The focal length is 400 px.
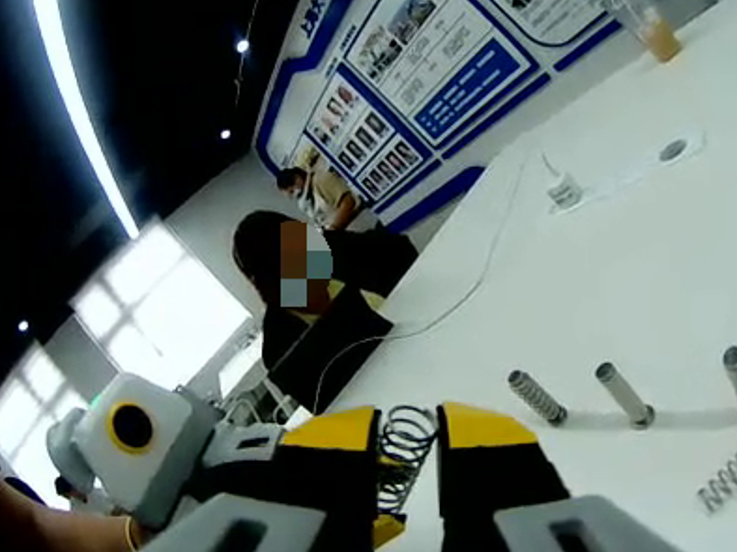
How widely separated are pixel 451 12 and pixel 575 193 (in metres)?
2.110

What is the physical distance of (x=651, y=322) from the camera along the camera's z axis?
0.236 meters

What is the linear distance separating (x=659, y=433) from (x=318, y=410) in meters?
0.582

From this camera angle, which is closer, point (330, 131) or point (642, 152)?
point (642, 152)

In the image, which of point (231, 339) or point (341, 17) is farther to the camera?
point (231, 339)

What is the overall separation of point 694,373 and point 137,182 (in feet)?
15.939

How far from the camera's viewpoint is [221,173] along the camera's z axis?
4.894 meters

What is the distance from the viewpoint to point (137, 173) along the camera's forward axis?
3788mm

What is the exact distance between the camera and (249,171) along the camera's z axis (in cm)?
503.5

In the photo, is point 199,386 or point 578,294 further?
point 199,386

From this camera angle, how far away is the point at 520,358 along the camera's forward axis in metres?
0.351

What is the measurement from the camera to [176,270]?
447.5cm

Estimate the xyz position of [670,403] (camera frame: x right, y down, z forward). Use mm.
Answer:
(178, 86, 178)

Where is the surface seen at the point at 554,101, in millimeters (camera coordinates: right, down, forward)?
(1135, -1050, 2043)

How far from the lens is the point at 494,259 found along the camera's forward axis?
0.585 m

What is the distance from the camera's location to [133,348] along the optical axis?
161.42 inches

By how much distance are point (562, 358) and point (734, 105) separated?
36.3cm

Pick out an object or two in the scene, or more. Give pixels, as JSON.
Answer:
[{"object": "spring", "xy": [401, 442]}]
